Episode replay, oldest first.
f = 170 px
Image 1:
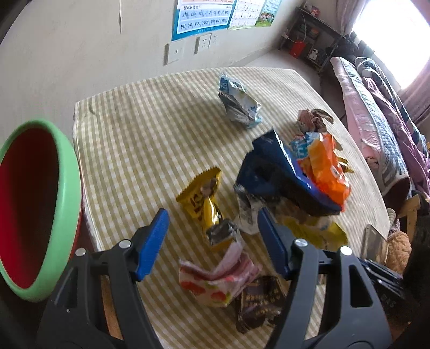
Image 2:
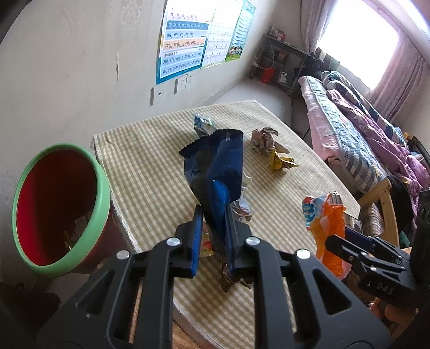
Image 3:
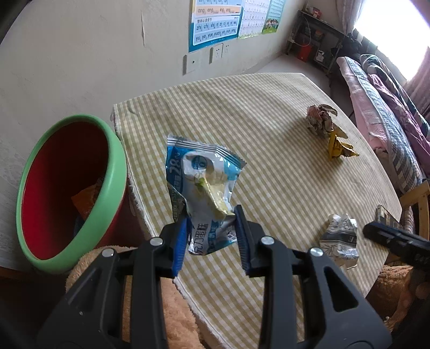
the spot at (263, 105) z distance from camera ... 29.0 cm
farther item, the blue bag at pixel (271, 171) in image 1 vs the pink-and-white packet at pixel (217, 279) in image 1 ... The blue bag
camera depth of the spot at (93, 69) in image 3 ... 25.5 cm
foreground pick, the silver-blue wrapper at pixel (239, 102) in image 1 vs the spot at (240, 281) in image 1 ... The spot at (240, 281) in image 1
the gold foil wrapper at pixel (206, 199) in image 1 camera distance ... 13.8 cm
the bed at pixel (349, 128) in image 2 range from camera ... 64.3 cm
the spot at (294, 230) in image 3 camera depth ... 18.2 cm
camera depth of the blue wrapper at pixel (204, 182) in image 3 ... 11.4 cm
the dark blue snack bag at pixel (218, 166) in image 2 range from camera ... 11.8 cm
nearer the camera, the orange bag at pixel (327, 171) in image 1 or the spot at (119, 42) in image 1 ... The orange bag at pixel (327, 171) in image 1
